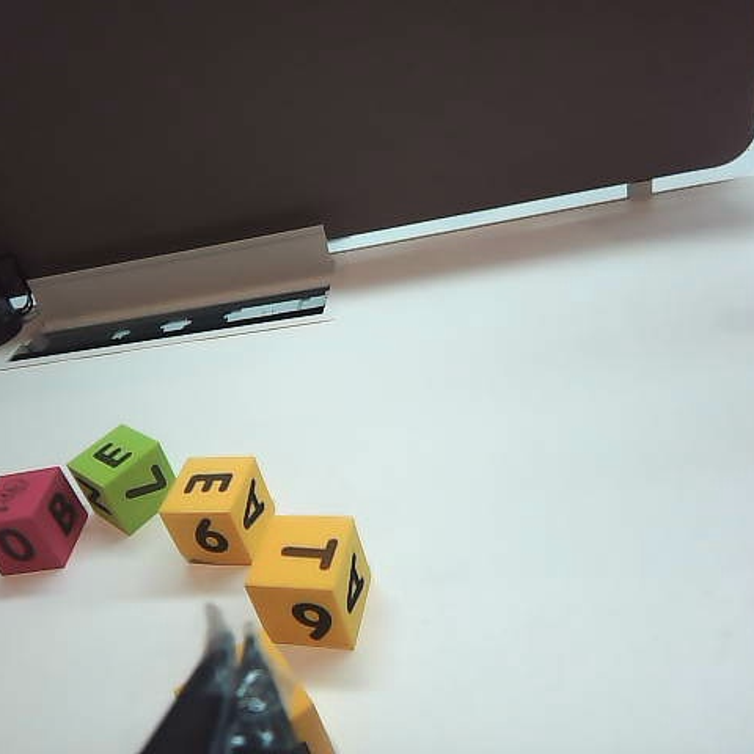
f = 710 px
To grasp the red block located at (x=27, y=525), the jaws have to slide left.
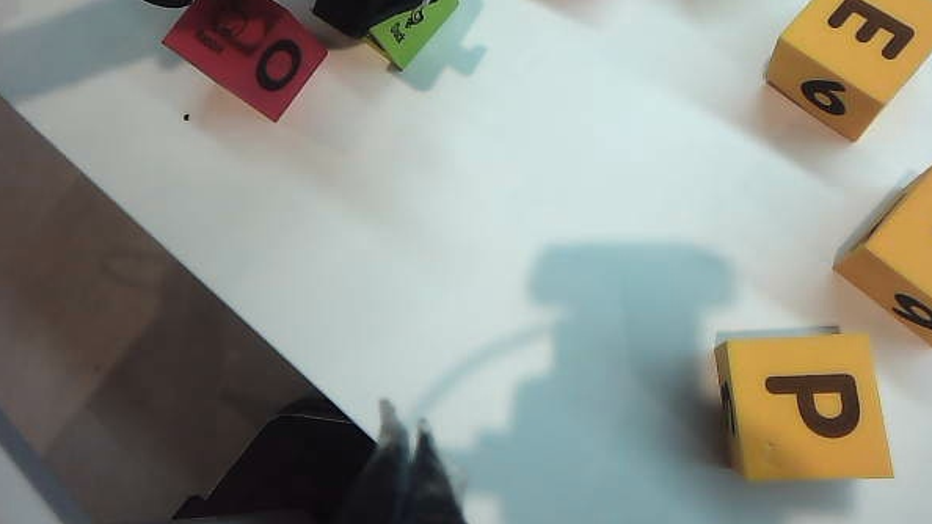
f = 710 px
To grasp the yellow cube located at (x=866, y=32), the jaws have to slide right.
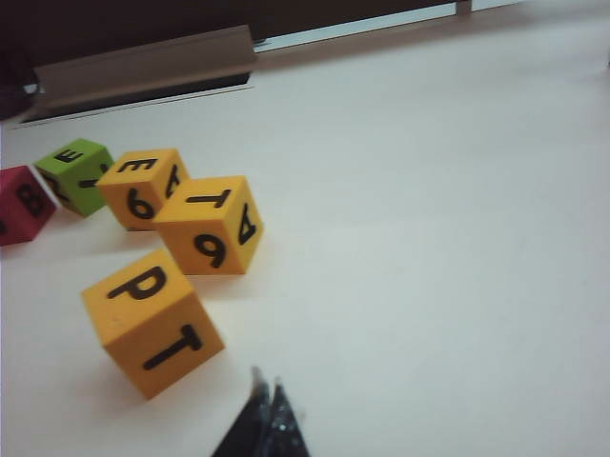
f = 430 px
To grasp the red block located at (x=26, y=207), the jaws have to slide left.
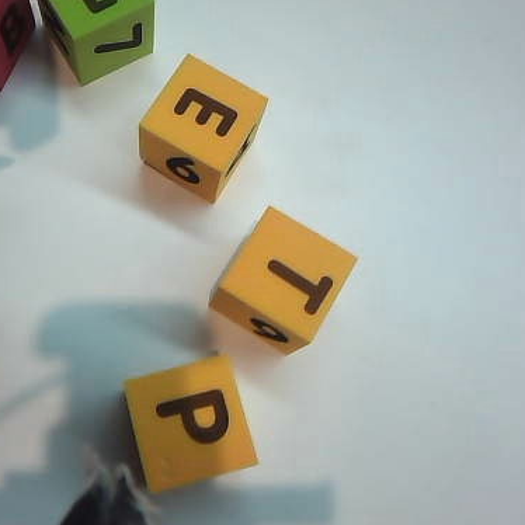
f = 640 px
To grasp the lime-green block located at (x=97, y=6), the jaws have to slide left.
